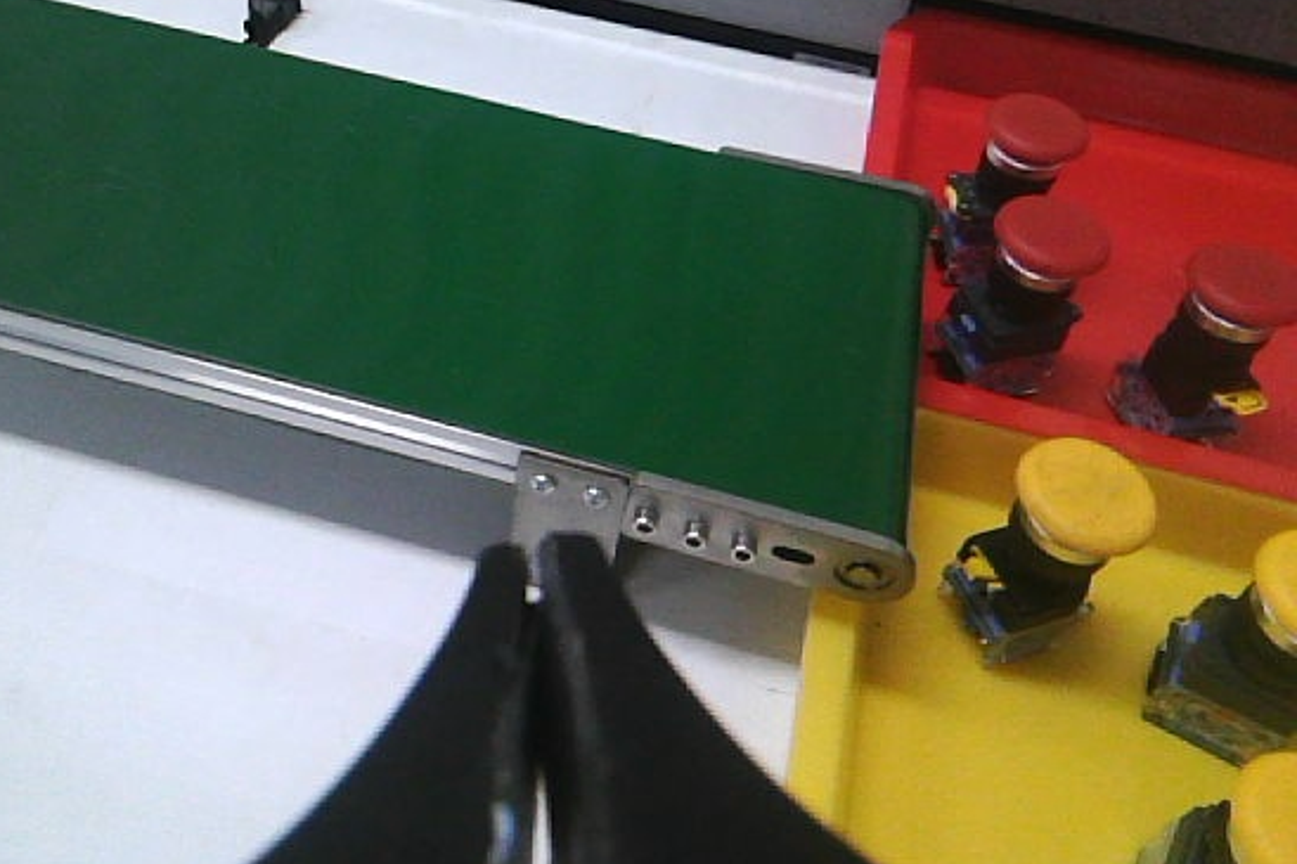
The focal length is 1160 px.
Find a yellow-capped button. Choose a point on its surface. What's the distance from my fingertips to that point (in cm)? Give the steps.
Where the fingertips would meet: pixel (562, 633), depth ≈ 11.7 cm
Yellow-capped button: pixel (1274, 576), depth ≈ 31.1 cm
Forward = object depth - fingertip depth = 31.1 - 11.7 = 19.4 cm
Right of the fingertips ≈ 19.3 cm
Down from the fingertips ≈ 3.8 cm
Straight-line distance = √(forward² + right² + down²) = √(19.4² + 19.3² + 3.8²) = 27.6 cm
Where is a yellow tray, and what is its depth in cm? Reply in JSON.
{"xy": [1009, 784], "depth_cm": 34.4}
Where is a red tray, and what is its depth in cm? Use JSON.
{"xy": [1189, 164], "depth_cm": 54.7}
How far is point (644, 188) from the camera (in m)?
0.41
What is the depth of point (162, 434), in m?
0.41
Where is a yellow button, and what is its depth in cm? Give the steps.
Location: (1089, 500)
Opposite edges: (1018, 499), (1153, 499)
Span in the image = 1153 - 1018 = 135 px
Real span ≈ 3.6 cm
Depth = focal length · real span / span in the image = 1160 · 3.6 / 135 = 30.9 cm
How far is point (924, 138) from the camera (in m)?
0.55
